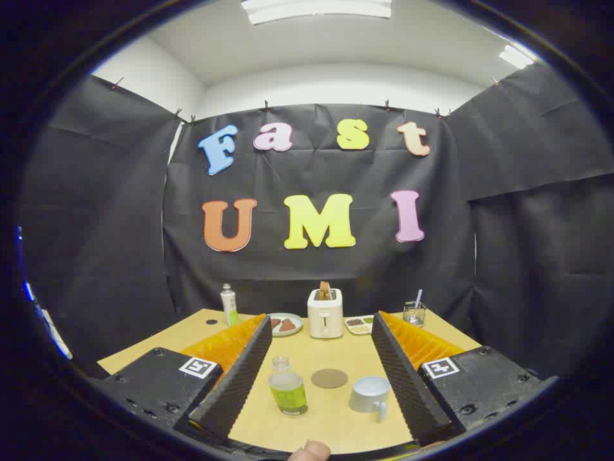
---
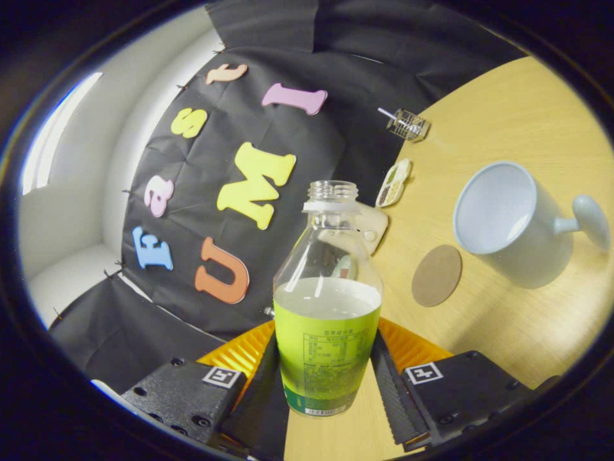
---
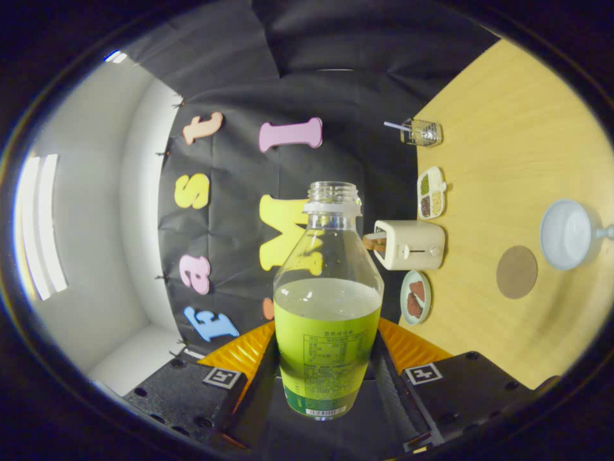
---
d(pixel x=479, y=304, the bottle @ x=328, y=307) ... 0.395m
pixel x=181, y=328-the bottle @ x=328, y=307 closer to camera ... the bottle @ x=328, y=307
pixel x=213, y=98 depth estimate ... 0.769m
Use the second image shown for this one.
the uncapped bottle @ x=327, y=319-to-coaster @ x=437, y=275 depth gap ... 0.162m
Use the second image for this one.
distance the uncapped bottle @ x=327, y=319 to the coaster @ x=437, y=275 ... 0.243m
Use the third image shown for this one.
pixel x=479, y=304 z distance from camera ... 0.270m
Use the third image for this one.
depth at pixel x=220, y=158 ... 0.794m
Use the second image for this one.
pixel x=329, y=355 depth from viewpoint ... 0.087m
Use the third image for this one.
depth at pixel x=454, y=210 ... 0.418m
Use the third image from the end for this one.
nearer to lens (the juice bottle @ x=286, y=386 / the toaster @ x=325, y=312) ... the juice bottle
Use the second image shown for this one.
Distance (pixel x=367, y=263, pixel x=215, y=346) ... 1.111m
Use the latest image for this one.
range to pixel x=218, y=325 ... 0.920m
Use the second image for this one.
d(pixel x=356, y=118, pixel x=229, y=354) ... 0.868m
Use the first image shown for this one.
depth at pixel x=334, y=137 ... 1.042m
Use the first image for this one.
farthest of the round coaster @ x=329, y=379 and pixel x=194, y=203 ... pixel x=194, y=203
